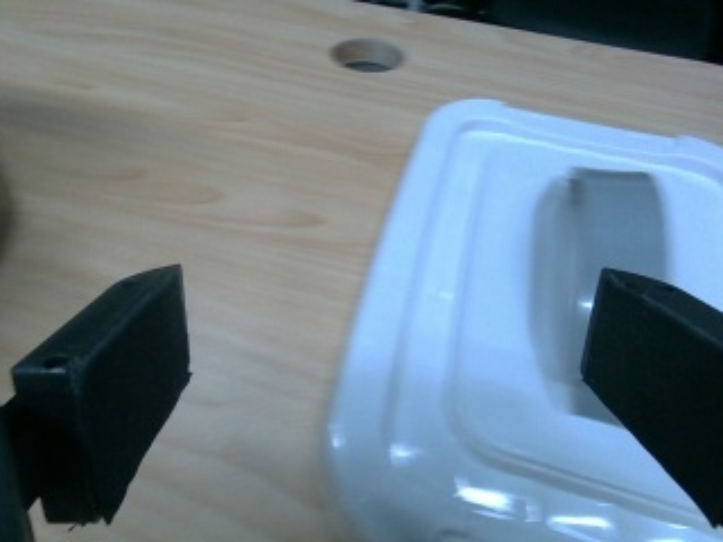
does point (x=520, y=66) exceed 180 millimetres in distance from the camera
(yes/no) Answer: yes
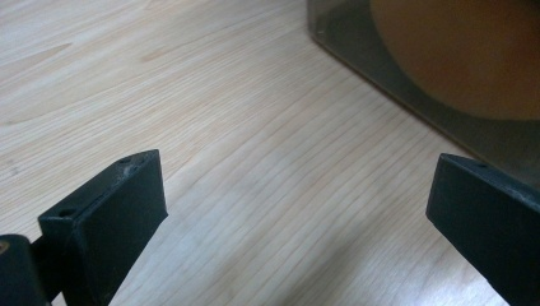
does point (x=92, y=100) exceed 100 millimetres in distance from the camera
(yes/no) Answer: yes
